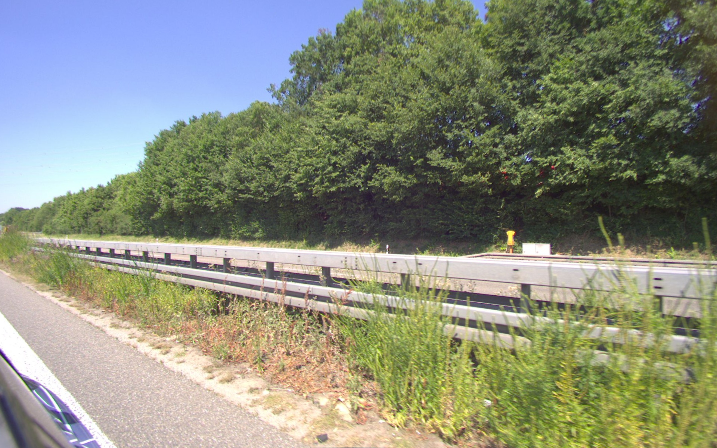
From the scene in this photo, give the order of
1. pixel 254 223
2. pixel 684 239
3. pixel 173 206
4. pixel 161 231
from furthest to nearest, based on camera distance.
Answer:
pixel 161 231, pixel 173 206, pixel 254 223, pixel 684 239

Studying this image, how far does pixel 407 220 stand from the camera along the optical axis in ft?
104

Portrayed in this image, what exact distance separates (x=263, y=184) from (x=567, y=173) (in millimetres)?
27961

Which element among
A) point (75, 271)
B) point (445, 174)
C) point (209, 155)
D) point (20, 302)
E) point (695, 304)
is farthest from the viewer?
point (209, 155)

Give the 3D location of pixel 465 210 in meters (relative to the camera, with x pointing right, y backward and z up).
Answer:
(7.99, -26.45, 0.85)

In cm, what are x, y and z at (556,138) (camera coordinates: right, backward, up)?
(1163, -2124, 467)

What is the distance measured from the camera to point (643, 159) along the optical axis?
62.6 ft

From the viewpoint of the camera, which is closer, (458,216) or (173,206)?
(458,216)

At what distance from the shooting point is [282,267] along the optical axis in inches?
250

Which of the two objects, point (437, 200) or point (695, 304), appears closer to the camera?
point (695, 304)

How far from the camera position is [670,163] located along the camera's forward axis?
59.9ft

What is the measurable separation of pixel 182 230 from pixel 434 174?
150 feet

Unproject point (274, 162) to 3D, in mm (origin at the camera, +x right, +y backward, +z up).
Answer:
(-7836, -37288, 5859)

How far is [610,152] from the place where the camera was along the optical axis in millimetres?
19362

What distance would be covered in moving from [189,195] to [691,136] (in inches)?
1935

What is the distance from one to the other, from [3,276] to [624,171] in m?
28.3

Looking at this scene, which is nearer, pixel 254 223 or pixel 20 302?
pixel 20 302

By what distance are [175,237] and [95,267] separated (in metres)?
53.6

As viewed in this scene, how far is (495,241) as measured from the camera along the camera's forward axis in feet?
84.9

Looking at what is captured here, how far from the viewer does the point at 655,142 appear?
18689 millimetres

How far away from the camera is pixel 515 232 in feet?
86.5

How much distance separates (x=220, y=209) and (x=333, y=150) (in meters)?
20.8

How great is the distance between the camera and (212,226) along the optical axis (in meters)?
51.4
